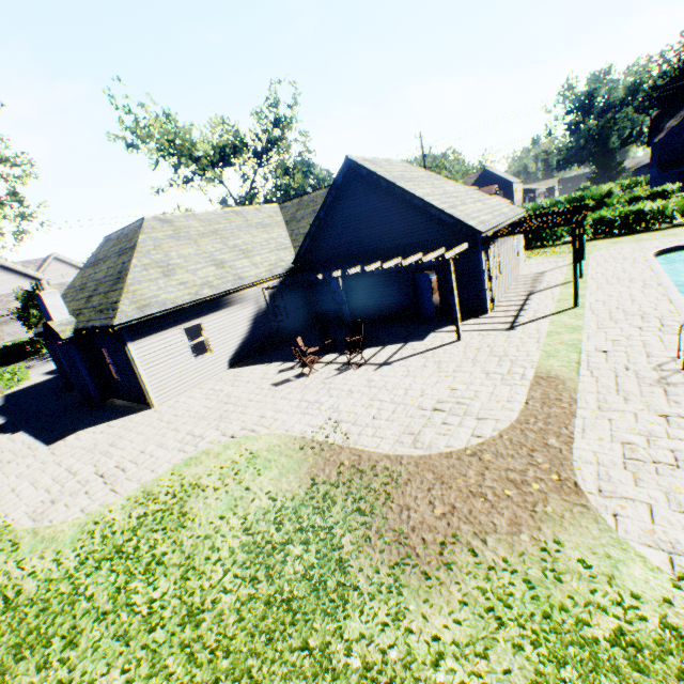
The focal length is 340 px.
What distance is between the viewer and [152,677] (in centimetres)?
421

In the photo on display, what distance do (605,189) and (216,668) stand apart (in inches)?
2018

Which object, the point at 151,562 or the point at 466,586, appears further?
the point at 151,562

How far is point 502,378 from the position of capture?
9.19 m

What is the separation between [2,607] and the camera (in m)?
5.71

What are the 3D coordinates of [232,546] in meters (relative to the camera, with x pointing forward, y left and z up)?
(5.78, 1.85, -3.46)

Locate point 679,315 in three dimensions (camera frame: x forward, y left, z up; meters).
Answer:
(10.27, -10.13, 0.79)

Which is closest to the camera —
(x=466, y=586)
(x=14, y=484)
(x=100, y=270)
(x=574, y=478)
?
(x=466, y=586)

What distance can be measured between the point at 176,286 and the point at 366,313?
9.19 meters

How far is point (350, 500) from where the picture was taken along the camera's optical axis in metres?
6.27

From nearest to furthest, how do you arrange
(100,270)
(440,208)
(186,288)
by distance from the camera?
(440,208) < (186,288) < (100,270)

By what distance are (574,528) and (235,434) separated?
26.1ft

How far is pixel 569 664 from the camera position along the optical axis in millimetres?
3449

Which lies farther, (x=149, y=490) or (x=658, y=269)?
(x=658, y=269)

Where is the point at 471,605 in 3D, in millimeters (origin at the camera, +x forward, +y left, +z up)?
(4160, -1580, -3205)

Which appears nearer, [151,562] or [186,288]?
[151,562]

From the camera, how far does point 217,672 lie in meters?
4.04

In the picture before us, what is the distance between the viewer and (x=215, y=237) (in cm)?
1873

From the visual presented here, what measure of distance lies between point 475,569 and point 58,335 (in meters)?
17.8

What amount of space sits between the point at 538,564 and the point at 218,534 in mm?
5143

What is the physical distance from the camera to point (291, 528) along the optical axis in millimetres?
5965

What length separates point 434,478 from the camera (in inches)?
249

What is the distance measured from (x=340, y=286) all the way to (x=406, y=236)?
3967mm
